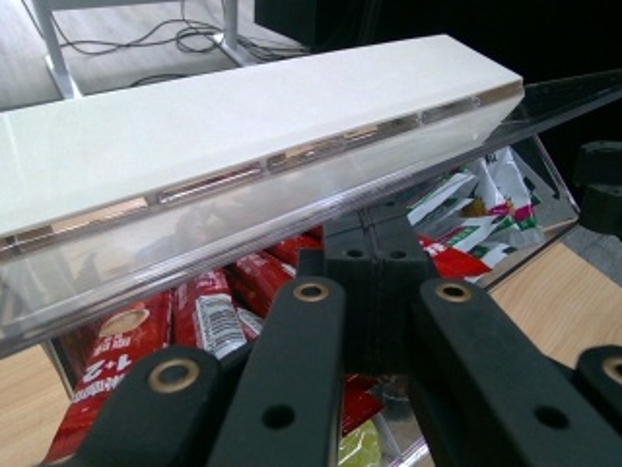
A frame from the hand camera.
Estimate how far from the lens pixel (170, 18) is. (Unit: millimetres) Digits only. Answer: 2262
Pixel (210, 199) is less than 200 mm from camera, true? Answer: Yep
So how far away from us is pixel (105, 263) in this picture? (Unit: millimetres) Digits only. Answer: 99
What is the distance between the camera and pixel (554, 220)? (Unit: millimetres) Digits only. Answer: 241
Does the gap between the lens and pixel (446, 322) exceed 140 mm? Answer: Nope
